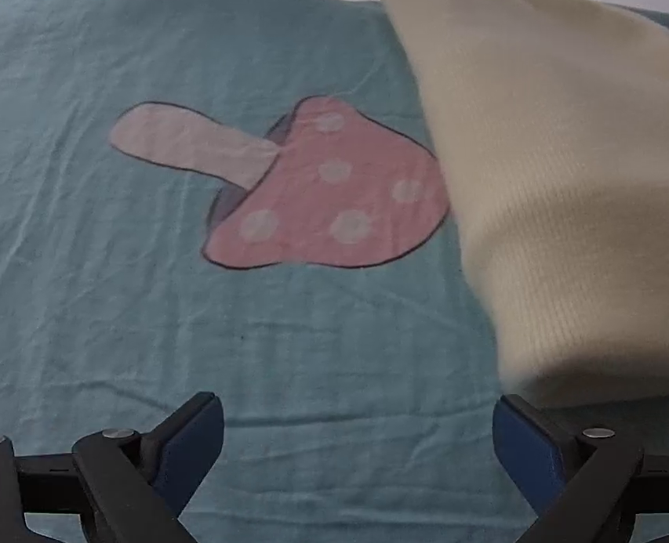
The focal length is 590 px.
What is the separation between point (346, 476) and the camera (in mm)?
173

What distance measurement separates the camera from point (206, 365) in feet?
0.633

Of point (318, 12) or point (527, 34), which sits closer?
point (527, 34)

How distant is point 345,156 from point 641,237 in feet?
0.424

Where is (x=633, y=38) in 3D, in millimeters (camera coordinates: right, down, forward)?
(157, -123, 263)

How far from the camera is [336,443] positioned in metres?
0.180

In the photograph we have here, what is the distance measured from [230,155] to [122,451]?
172 millimetres

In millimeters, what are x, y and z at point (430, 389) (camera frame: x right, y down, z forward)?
(32, 39, 192)

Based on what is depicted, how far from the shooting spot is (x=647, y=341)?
15.4 cm

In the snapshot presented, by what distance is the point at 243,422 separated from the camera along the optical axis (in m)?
0.181

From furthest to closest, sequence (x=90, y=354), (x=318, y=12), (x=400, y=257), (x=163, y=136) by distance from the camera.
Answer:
(x=318, y=12) → (x=163, y=136) → (x=400, y=257) → (x=90, y=354)

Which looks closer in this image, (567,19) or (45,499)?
(45,499)

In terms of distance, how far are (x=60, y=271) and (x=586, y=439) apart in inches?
7.55

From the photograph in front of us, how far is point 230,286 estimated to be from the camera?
0.211 metres

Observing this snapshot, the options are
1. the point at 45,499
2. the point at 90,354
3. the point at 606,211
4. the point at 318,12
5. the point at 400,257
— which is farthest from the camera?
the point at 318,12

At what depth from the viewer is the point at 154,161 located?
0.795 ft

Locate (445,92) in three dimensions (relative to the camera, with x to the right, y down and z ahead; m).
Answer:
(0.044, -0.071, 0.223)

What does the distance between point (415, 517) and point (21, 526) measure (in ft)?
0.421

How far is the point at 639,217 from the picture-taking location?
172 millimetres

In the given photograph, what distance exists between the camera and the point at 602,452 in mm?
89

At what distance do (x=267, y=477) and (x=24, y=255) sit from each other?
13.1 centimetres

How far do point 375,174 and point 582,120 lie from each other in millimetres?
89

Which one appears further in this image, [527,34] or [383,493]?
[527,34]
